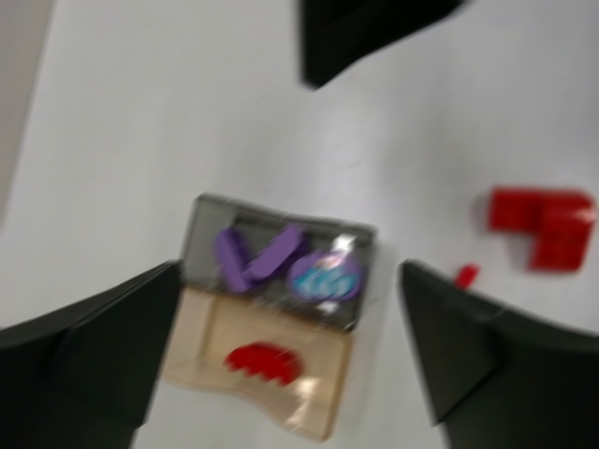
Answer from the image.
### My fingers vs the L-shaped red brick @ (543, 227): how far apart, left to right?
right 183 mm

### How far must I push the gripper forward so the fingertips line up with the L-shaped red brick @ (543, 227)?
86 mm

